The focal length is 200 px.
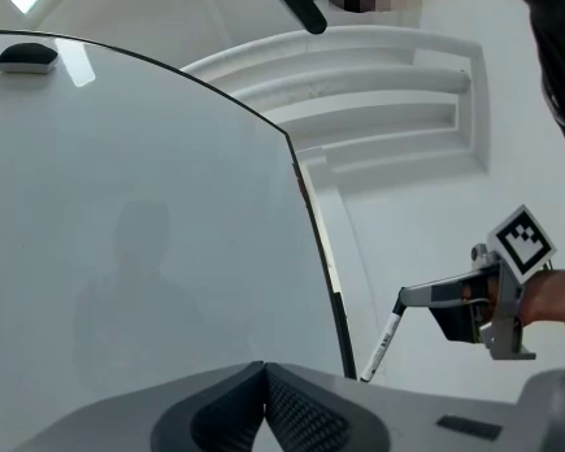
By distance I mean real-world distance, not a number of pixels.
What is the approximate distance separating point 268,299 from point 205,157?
28.5 centimetres

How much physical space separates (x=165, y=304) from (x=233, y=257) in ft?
0.41

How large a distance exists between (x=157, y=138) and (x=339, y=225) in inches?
28.30

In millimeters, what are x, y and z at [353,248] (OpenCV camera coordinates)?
(292, 86, 779)

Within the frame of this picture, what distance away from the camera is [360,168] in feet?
3.23

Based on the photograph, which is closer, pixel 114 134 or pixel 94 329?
pixel 94 329

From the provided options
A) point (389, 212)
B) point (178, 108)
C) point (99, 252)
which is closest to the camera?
point (99, 252)

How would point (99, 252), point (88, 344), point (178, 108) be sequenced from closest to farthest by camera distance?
point (88, 344) → point (99, 252) → point (178, 108)

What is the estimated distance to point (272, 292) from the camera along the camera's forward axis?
1.050 ft

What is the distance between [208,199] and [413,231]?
854 mm

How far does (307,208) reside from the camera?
1.808 ft

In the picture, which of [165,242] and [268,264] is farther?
[268,264]

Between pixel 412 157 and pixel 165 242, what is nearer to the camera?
pixel 165 242

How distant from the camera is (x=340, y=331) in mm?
409

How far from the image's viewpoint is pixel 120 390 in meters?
0.11

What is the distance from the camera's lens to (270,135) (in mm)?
610

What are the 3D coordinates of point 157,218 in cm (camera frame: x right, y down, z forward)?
(-16.5, -1.5, 23.4)

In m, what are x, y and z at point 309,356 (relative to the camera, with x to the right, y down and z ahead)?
(0.056, 0.240, 0.312)

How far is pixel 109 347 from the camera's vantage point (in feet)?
0.42

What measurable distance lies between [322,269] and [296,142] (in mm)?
882

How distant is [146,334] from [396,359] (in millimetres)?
834

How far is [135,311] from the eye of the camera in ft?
0.54

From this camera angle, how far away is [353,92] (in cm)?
90.0
